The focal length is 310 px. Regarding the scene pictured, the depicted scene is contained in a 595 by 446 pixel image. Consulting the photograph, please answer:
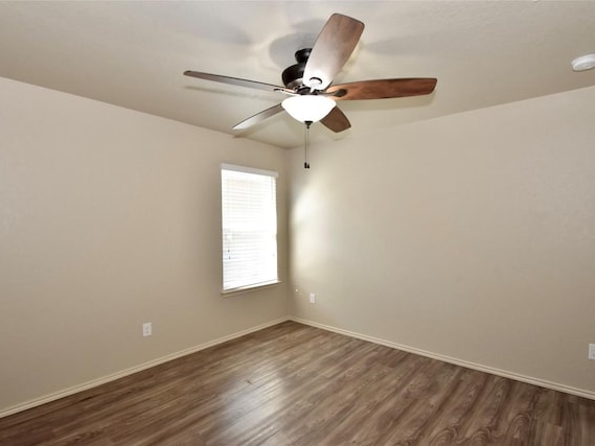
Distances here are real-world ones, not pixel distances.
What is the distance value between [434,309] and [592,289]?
1.21 meters

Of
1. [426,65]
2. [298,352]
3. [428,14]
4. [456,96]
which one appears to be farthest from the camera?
[298,352]

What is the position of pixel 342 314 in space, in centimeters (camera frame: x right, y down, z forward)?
(55, 113, 385)

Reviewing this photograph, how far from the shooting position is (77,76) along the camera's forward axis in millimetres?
2202

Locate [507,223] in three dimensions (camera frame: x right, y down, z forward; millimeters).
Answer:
(1839, 0, 2777)

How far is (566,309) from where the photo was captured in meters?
2.53

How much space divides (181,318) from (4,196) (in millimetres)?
1778

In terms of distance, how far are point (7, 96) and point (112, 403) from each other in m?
2.38

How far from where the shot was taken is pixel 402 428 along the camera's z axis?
210cm

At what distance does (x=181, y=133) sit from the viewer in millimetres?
3228

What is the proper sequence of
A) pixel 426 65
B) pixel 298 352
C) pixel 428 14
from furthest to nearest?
1. pixel 298 352
2. pixel 426 65
3. pixel 428 14

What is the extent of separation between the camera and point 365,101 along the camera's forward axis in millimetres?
2722

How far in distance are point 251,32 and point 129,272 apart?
2.26 meters

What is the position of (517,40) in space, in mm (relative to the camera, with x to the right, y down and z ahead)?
(1269, -1059, 1834)

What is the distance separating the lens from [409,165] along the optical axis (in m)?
3.32

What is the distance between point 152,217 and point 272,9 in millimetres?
2181

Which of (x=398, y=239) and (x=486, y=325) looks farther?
(x=398, y=239)

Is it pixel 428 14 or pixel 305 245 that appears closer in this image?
pixel 428 14

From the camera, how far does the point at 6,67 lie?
2054 mm

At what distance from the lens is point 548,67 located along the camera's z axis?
2.15 metres

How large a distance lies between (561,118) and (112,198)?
3.79 meters

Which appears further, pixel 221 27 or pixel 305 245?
pixel 305 245

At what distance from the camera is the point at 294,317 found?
4.37 m
